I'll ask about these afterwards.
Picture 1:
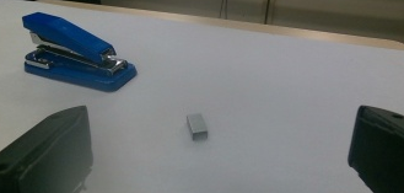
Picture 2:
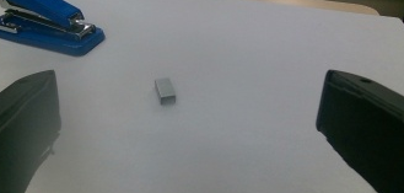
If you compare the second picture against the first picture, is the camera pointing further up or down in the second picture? down
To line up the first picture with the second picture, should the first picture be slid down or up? up
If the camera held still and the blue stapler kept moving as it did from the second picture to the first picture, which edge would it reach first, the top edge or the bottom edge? the bottom edge
